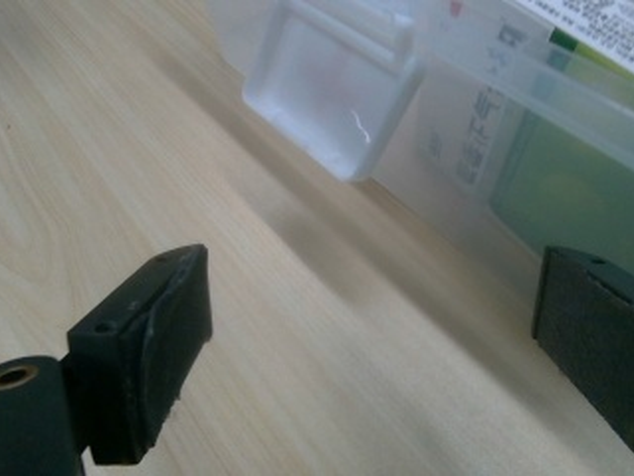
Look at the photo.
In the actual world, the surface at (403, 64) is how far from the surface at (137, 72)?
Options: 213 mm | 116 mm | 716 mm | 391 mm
213 mm
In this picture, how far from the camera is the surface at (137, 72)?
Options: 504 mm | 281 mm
281 mm
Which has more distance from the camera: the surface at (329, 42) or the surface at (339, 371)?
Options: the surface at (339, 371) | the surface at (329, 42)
the surface at (339, 371)
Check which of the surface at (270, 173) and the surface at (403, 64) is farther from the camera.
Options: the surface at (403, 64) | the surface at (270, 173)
the surface at (270, 173)
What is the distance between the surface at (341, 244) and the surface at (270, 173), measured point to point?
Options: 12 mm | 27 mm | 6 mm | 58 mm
58 mm
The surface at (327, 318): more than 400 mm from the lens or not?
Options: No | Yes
No
